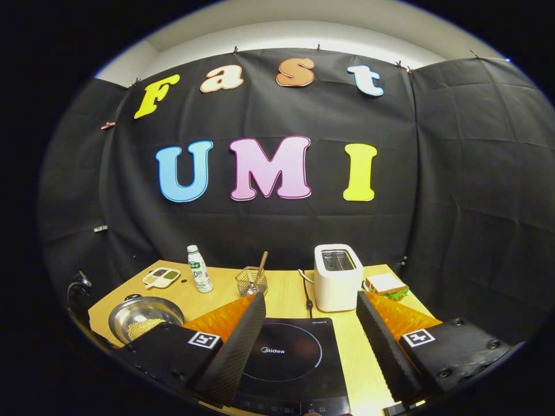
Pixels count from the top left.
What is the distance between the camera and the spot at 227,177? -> 0.860 metres
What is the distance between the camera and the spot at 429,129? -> 0.679 metres
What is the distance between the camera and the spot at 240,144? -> 0.830 metres
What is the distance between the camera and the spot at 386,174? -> 0.814 metres
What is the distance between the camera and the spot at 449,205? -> 0.607 metres
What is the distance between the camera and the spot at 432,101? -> 0.608 metres
